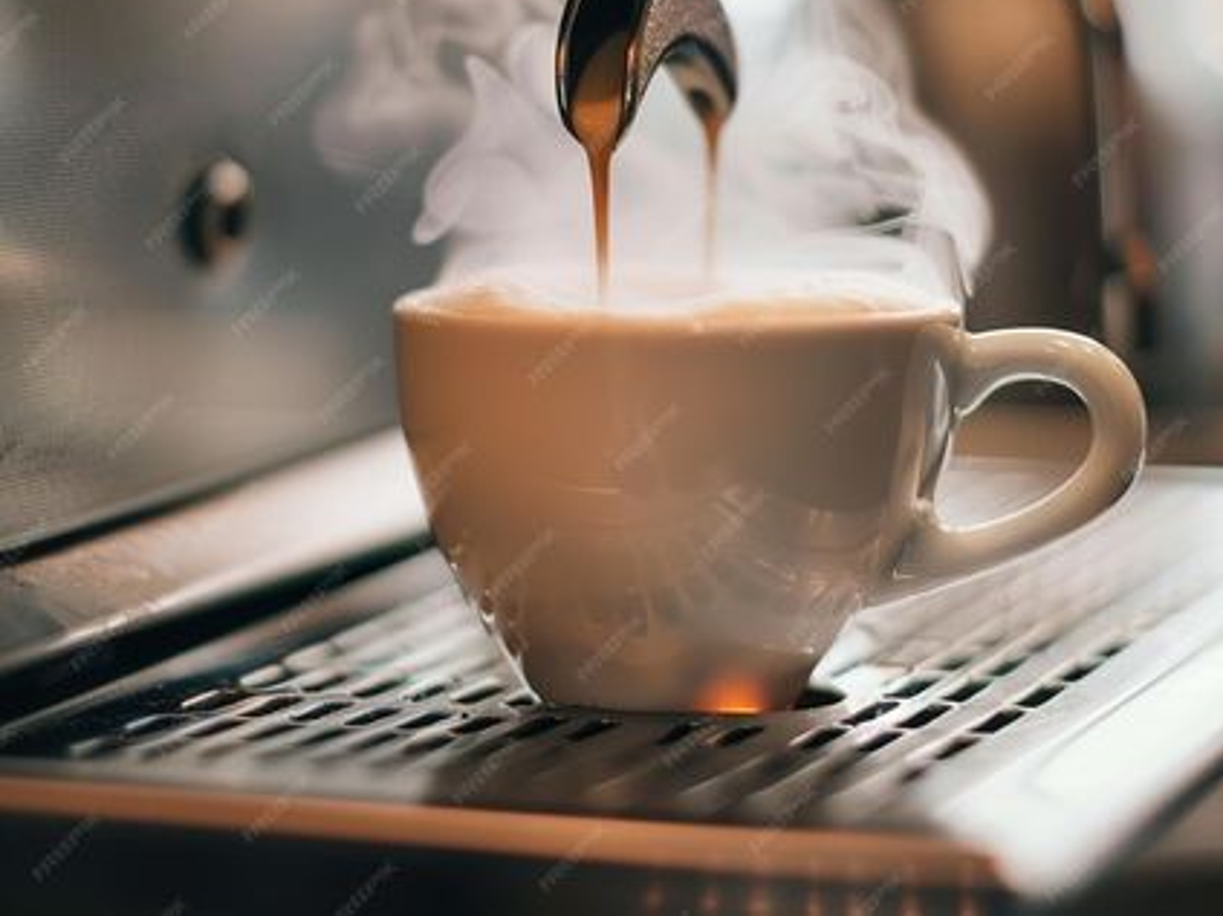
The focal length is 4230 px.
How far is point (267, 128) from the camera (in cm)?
65.8
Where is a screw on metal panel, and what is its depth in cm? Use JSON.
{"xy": [218, 212], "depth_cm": 64.3}
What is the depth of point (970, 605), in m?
0.639
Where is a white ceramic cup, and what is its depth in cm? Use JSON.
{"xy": [715, 475], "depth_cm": 56.1}
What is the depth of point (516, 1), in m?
0.734
